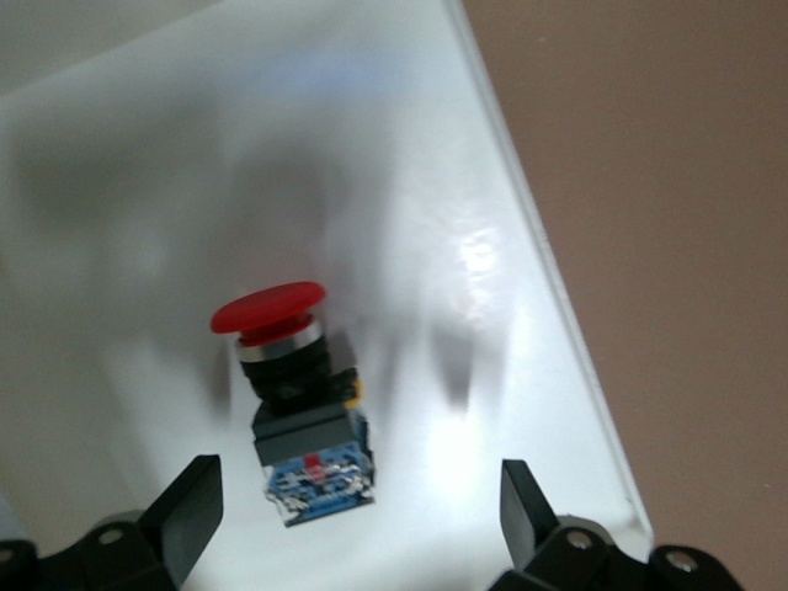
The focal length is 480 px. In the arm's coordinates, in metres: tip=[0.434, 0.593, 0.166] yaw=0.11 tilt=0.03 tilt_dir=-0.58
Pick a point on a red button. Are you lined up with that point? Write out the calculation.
Red button: at (292, 383)
Where the gripper would land: (366, 459)
Offset right in the picture ~ -0.024 m
Offset up in the picture ~ 0.031 m
Picture right, in the arm's axes = (cos(yaw), sin(yaw)) = (cos(0.11), sin(0.11)) = (0.994, 0.110)
Picture up, in the arm's axes = (-sin(yaw), cos(yaw)) = (-0.110, 0.994)
Move = offset right * picture right + offset up * picture up = -0.024 * (0.994, 0.110) + 0.031 * (-0.110, 0.994) = (-0.027, 0.028) m
Target = tip + move = (0.434, 0.593) + (-0.027, 0.028) = (0.407, 0.621) m
Distance to move = sqrt((-0.027)**2 + 0.028**2) = 0.039 m
Lined up (within 0.02 m)? 0.039 >= 0.02, so no
